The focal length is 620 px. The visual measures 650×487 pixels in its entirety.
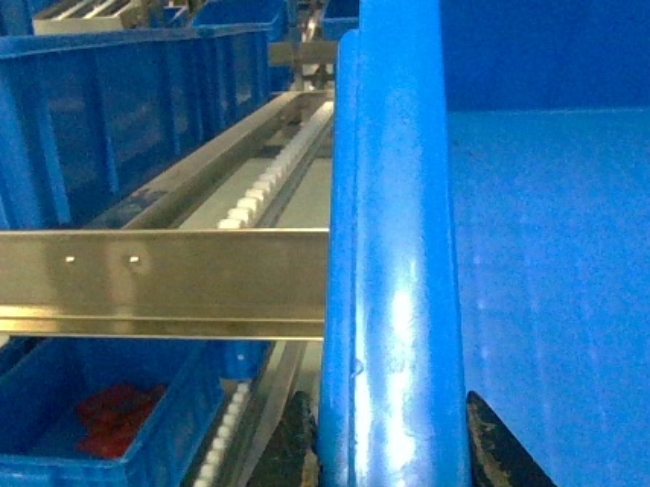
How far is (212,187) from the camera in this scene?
0.820 m

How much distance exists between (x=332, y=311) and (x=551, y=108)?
0.246 m

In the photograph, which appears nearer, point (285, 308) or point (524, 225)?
point (524, 225)

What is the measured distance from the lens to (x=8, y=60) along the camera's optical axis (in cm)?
48.5

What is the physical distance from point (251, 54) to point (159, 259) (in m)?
0.708

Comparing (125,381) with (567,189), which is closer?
(567,189)

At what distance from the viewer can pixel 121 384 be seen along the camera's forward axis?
1223 mm

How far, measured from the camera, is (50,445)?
1.098 metres

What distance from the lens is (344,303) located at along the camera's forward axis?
0.297 ft

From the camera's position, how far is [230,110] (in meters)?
1.031

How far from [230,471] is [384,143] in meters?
1.080

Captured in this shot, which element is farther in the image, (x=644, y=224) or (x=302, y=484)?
(x=644, y=224)

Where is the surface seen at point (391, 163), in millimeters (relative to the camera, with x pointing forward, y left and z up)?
(99, -11, 13)

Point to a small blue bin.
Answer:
[78,452]

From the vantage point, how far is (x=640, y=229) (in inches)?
10.52

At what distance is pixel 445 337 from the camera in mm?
85

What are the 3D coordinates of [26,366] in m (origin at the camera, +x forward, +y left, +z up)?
(1.109, 0.543, -0.224)

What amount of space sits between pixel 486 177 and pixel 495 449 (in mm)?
220
